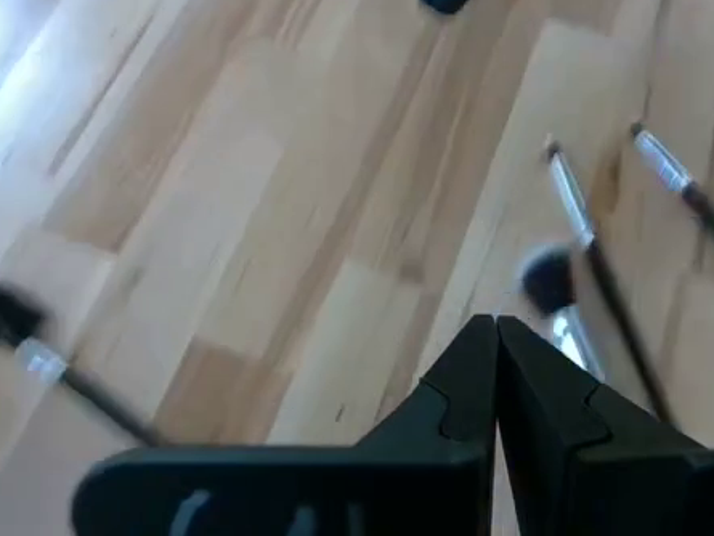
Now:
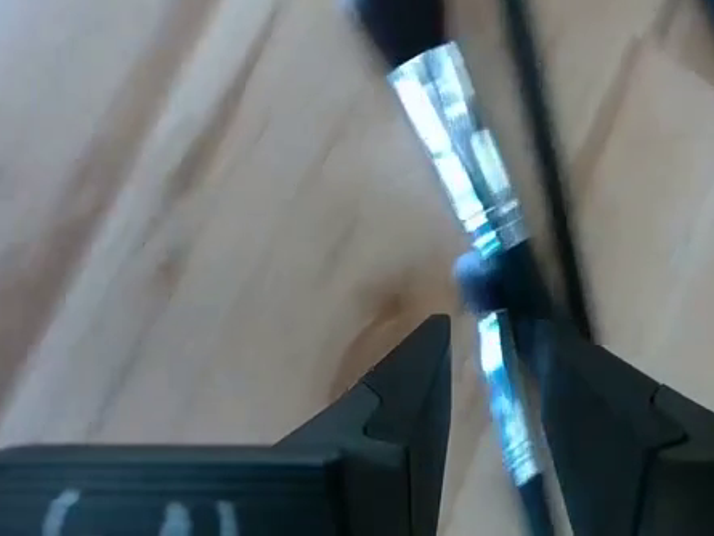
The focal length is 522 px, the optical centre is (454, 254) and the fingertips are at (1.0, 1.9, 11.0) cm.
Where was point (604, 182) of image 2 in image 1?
[681, 363]
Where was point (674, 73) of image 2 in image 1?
[712, 288]
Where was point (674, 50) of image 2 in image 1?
[708, 275]
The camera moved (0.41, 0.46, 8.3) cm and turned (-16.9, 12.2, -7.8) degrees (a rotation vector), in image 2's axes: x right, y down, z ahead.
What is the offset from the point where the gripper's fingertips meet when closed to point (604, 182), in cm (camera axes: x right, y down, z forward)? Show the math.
In image 1: (681, 363)
Lens distortion: small
With the camera's turn undone = (681, 363) rotated by (16.9, -12.2, 7.8) degrees = (549, 225)
Shift in x = 549 − 604 = -55 px
Pixels from centre = 549 − 454 = 95 px
Depth = (focal length × move right − pixels from centre × move ahead) / shift = (522 × 0.41 − 95 × 8.3) / (-55) = (214.02 − 788.5) / (-55) = -574.48 / (-55) = 10.4 cm
Right of the camera = (x − centre x) × depth / focal length = (604 − 454) × 10.4 / 522 = 3.0 cm
Down from the camera = (y − centre y) × depth / focal length = (182 − 254) × 10.4 / 522 = -1.4 cm
Offset = (right, down, depth) − fingertips = (3.0, -1.4, 10.4) − (1.0, 1.9, 11.0) = (2.0, -3.3, -0.6) cm
Between the fingers? no
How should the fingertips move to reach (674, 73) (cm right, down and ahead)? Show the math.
In image 1: (712, 288)
Lens distortion: small
With the camera's turn undone = (712, 288) rotated by (16.9, -12.2, 7.8) degrees = (591, 161)
Shift in y = 161 − 73 = 88 px
Pixels from centre = 161 − 254 = -93 px
Depth = (focal length × move down − pixels from centre × move ahead) / shift = (522 × 0.46 − (-93) × 8.3) / 88 = (240.12 − (-771.9)) / 88 = 1012.02 / 88 = 11.5 cm
Right of the camera = (x − centre x) × depth / focal length = (674 − 454) × 11.5 / 522 = 4.8 cm
Down from the camera = (y − centre y) × depth / focal length = (73 − 254) × 11.5 / 522 = -4.0 cm
Offset = (right, down, depth) − fingertips = (4.8, -4.0, 11.5) − (1.0, 1.9, 11.0) = (3.8, -5.9, 0.5) cm
Between the fingers? no
